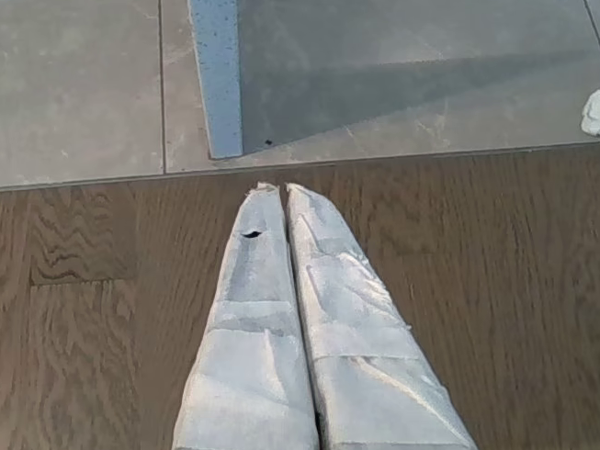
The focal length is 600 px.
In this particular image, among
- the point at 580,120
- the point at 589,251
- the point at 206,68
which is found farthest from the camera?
the point at 580,120

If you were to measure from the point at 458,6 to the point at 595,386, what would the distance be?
1.803 feet

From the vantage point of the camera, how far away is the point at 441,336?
72.8 centimetres

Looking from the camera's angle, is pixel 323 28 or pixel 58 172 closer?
pixel 58 172

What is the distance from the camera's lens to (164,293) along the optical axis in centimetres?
71.4

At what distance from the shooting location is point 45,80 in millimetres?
814

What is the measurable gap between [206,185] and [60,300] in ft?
0.769

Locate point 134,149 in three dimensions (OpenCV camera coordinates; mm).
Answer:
(-224, -101, 784)

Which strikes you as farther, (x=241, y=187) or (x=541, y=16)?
(x=541, y=16)

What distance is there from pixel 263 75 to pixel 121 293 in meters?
0.362

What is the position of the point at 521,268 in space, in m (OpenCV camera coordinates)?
(0.266, 0.055, 0.768)

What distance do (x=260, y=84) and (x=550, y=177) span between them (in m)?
0.402

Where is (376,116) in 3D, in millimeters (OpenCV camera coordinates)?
(99, -147, 833)

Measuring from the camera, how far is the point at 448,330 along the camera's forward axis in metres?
0.731

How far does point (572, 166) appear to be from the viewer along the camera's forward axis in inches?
32.52

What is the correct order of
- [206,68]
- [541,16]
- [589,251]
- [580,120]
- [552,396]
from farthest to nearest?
[541,16] → [580,120] → [589,251] → [552,396] → [206,68]

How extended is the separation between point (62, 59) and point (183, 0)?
0.651 ft

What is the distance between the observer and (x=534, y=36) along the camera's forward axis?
0.901m

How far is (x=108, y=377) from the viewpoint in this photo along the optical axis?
2.192 feet

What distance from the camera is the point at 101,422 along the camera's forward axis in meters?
0.649

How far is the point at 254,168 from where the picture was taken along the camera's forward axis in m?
0.789

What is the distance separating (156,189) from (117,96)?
0.157m
